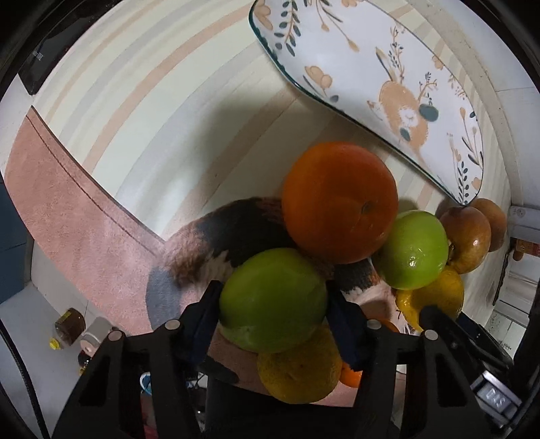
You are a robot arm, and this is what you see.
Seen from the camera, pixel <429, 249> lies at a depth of 89 mm.
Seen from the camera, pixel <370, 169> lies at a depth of 76 mm.
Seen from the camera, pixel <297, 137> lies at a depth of 94 mm.
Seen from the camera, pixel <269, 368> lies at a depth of 103 mm.
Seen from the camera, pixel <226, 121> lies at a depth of 86 mm.
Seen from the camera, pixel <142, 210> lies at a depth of 87 mm.
